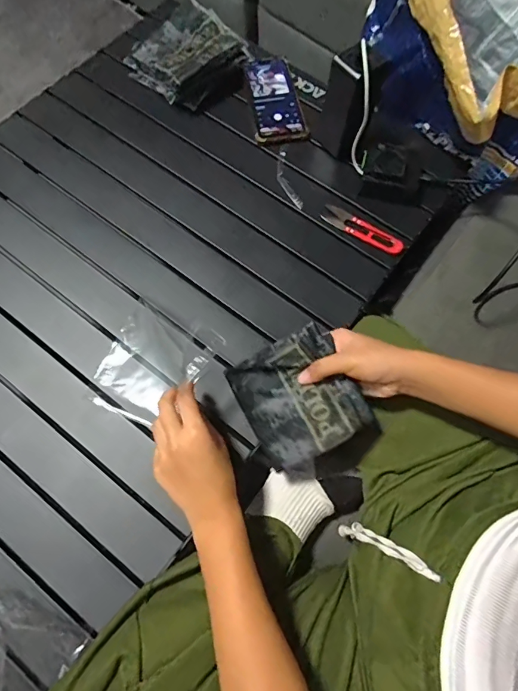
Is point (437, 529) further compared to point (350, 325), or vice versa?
point (350, 325)

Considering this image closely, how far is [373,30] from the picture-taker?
0.60 m

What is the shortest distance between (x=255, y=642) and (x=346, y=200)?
52.5 centimetres

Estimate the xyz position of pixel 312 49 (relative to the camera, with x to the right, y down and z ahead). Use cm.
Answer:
(13.0, -72.1, 101.5)

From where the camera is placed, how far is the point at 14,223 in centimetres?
56.2

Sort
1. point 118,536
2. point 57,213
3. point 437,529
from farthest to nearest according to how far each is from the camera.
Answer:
1. point 57,213
2. point 118,536
3. point 437,529

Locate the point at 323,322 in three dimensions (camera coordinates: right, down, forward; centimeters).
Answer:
(8.2, -2.9, 52.7)

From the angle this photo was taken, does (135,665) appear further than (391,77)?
No

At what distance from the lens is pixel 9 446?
464 mm

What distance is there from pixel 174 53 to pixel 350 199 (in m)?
0.35

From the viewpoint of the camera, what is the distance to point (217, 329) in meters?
0.52

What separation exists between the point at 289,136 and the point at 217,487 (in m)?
0.50

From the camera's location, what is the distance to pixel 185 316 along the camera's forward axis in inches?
20.60

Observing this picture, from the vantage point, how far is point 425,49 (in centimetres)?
52.8

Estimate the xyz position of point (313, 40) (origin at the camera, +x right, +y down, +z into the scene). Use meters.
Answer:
(0.129, -0.730, 0.998)

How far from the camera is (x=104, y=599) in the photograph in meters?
0.42

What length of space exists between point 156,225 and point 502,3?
0.55 m

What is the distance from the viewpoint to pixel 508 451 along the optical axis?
443mm

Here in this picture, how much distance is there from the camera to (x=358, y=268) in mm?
557

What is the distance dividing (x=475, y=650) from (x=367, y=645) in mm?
109

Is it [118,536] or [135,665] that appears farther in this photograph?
[118,536]

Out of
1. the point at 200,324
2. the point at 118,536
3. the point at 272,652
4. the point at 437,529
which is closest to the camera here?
the point at 272,652

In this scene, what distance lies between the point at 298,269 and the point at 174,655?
1.396 ft
